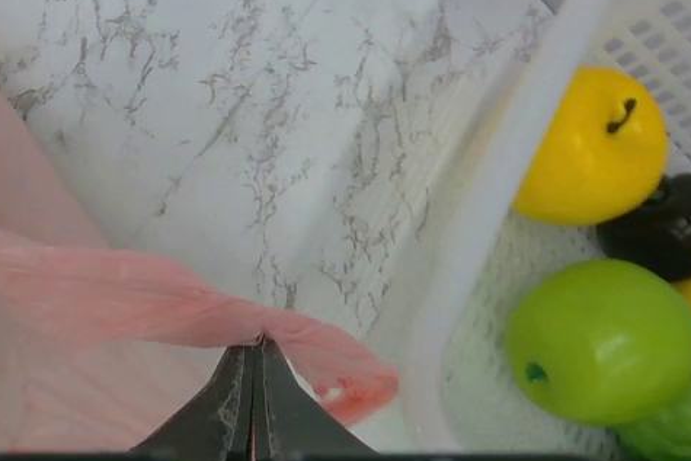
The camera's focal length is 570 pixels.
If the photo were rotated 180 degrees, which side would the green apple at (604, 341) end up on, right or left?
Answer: left
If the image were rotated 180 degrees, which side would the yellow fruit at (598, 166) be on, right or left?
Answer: left
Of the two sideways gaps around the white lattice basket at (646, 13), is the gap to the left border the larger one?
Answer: yes
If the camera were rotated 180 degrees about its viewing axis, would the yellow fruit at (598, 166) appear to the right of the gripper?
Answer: no
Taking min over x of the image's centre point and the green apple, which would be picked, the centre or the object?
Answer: the centre
